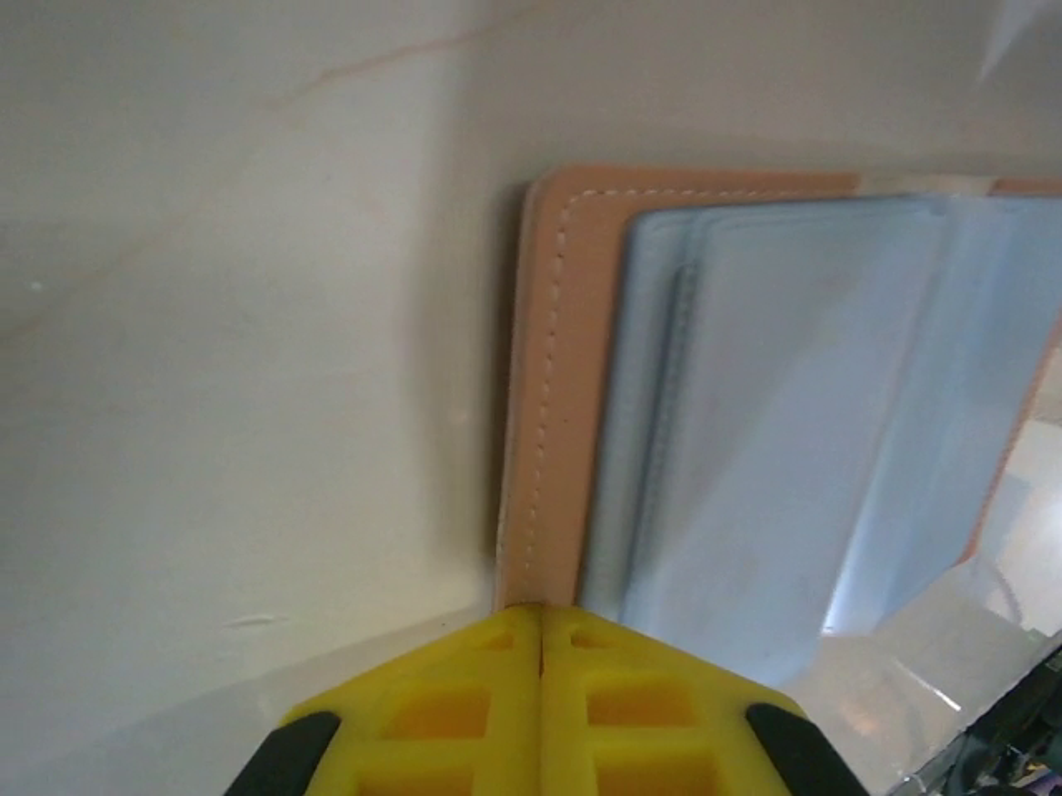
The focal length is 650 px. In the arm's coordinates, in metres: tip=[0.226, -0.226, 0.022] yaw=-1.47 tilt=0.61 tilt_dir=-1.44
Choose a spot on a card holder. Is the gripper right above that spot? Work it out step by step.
Card holder: pixel (556, 417)
Going straight down, the gripper lands at: (522, 618)
Error right in the picture ≈ 0.003 m
Error up in the picture ≈ 0.035 m
Picture right, in the arm's axes = (cos(yaw), sin(yaw)) = (cos(-1.47), sin(-1.47)) = (0.101, -0.995)
Picture up, in the arm's axes = (-sin(yaw), cos(yaw)) = (0.995, 0.101)
Move = error right * picture right + error up * picture up = 0.003 * (0.101, -0.995) + 0.035 * (0.995, 0.101) = (0.035, 0.001) m
Target = tip + move = (0.226, -0.226) + (0.035, 0.001) = (0.261, -0.225) m
Distance to move = sqrt(0.035^2 + 0.001^2) = 0.035 m
Lined up (within 0.02 m)? 0.035 >= 0.02, so no
